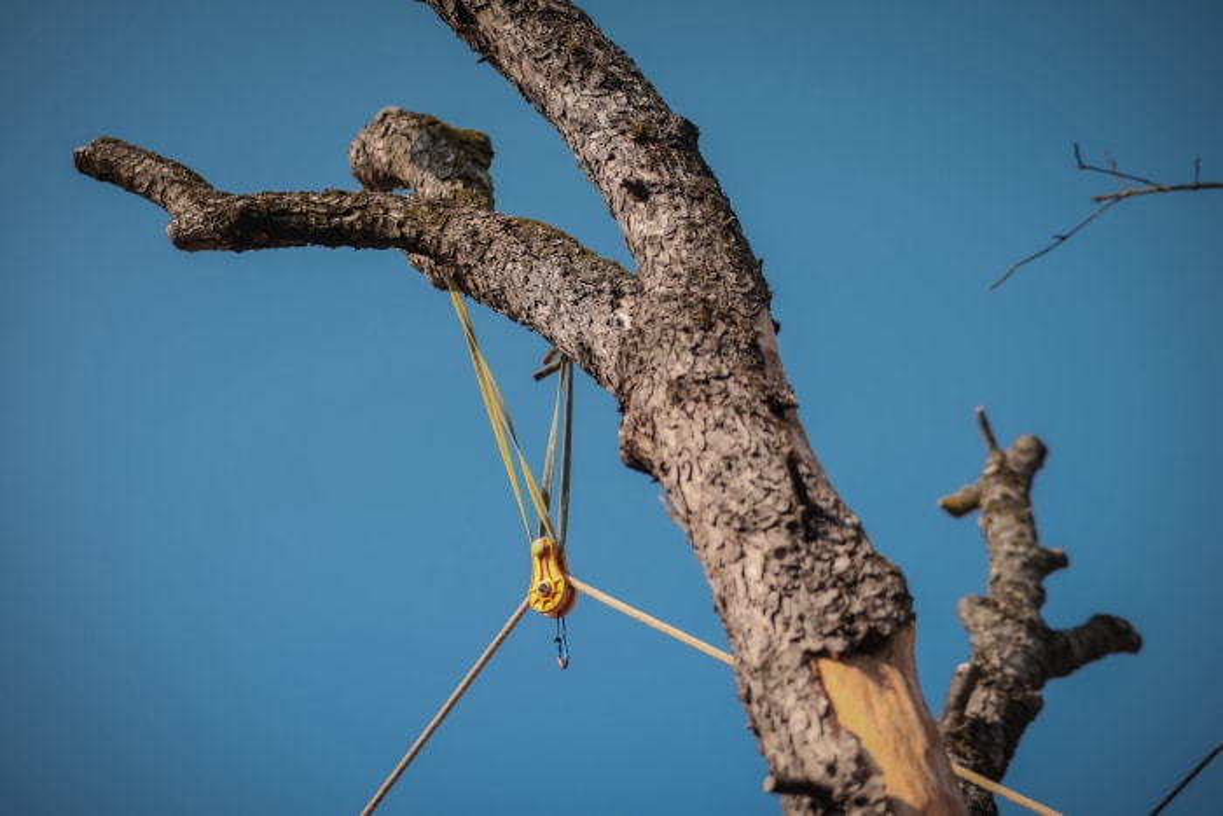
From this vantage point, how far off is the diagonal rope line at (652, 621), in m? 3.0
